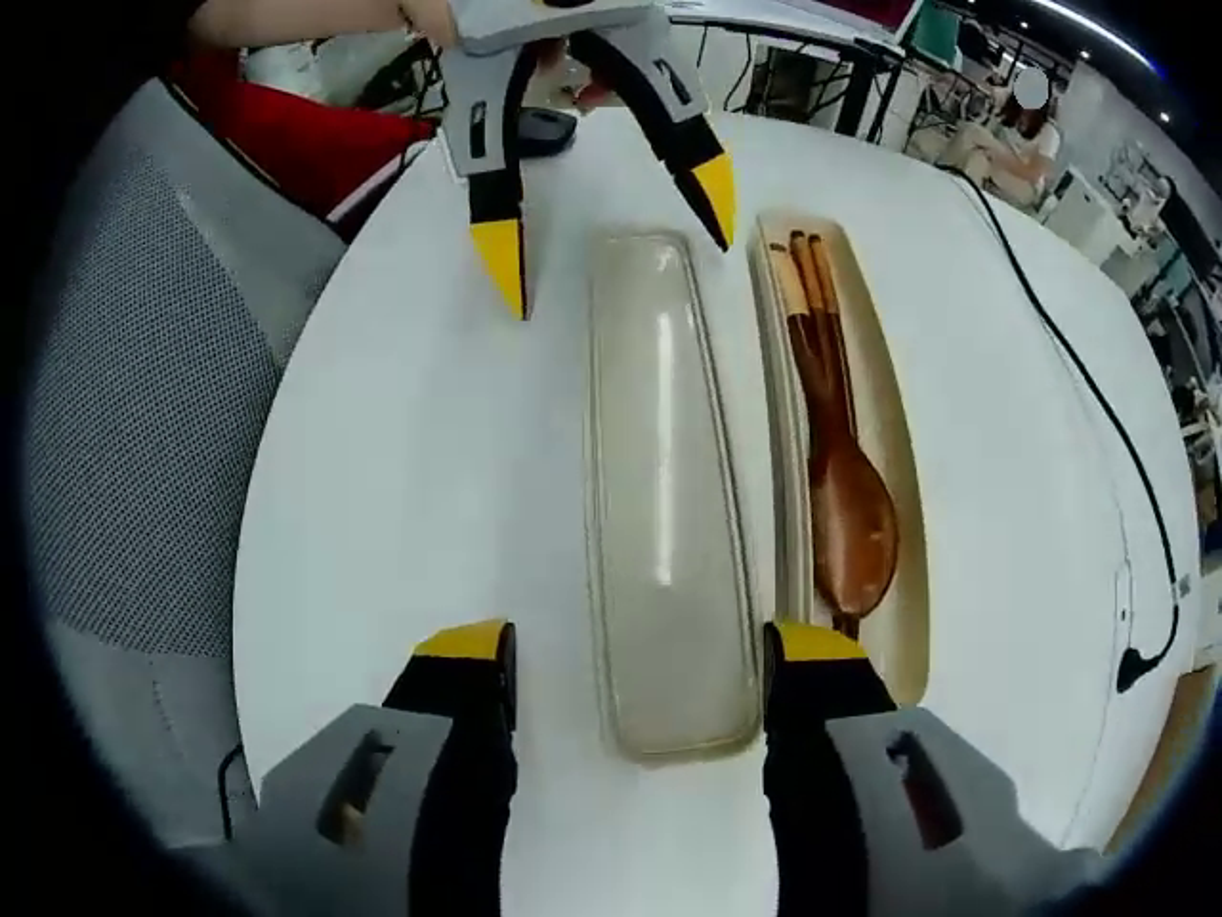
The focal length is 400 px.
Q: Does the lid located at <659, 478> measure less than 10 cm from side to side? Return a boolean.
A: true
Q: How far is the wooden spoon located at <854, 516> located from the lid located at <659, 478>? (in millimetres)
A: 72 mm
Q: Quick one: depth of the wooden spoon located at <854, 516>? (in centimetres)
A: 12.4 cm
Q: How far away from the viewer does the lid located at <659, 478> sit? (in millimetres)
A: 147 mm
